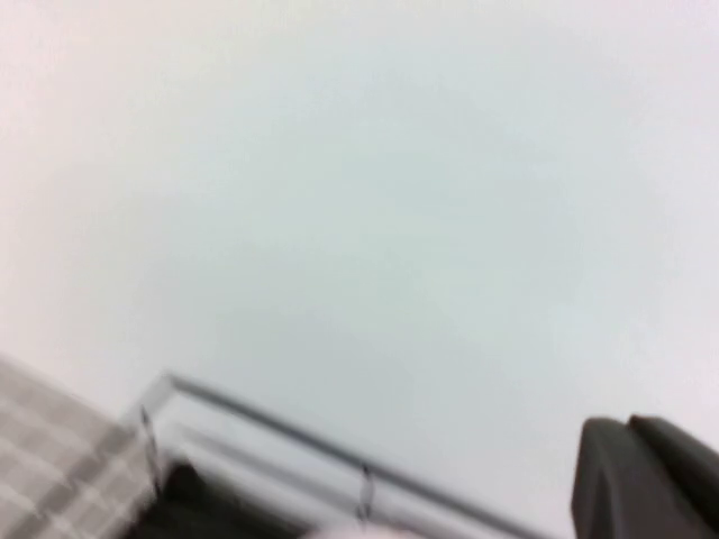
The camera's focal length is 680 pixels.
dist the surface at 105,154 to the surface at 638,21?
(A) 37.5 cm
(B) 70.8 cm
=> (A) 37.5 cm
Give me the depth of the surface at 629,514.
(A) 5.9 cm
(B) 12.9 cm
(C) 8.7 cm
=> (C) 8.7 cm
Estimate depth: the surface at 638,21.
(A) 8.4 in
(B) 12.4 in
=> (B) 12.4 in
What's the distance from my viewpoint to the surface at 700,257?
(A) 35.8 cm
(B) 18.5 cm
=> (A) 35.8 cm
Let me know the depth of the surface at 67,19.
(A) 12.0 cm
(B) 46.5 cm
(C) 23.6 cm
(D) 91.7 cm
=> (B) 46.5 cm
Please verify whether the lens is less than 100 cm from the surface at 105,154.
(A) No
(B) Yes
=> (B) Yes
